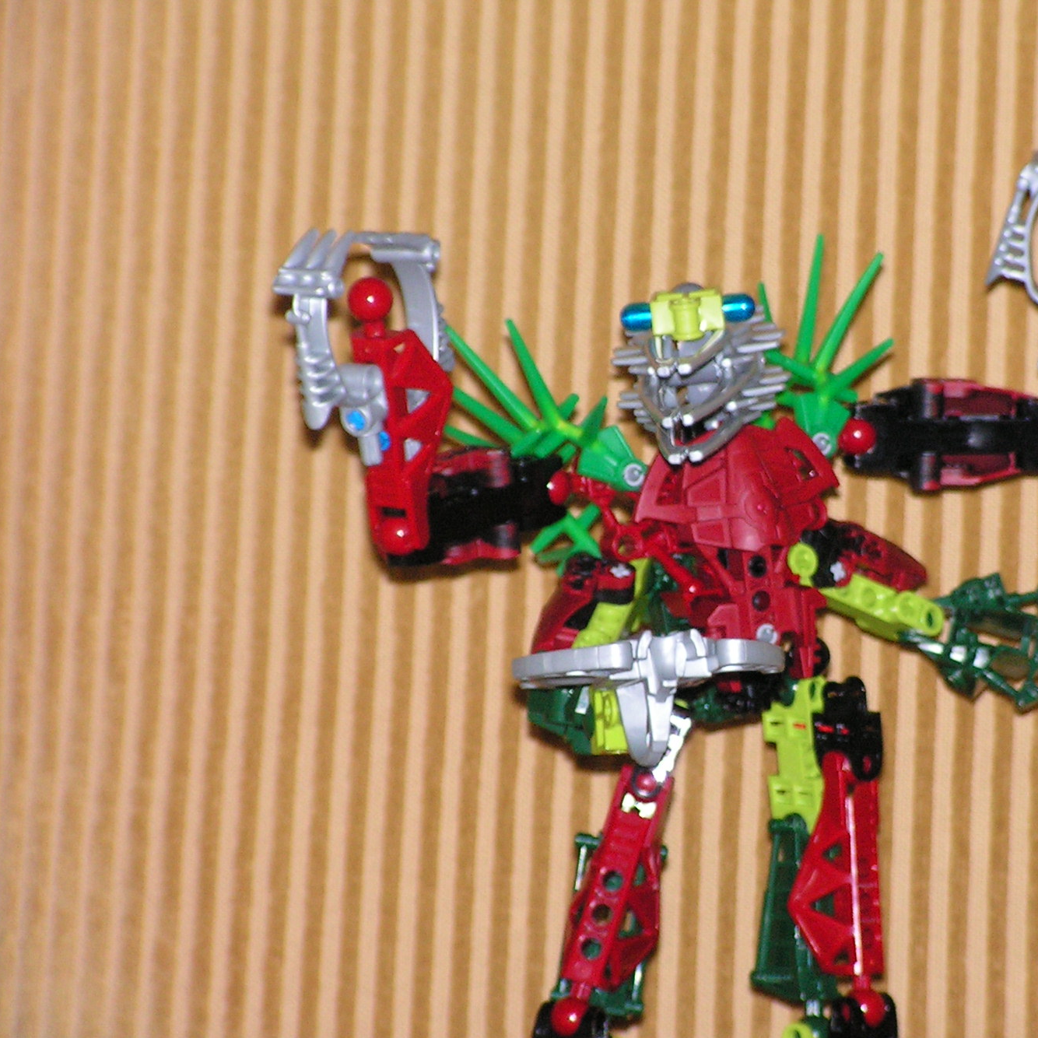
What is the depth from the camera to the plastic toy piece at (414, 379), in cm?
185.2
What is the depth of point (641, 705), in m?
1.83
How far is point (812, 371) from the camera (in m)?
1.92
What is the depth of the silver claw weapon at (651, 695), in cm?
184.5
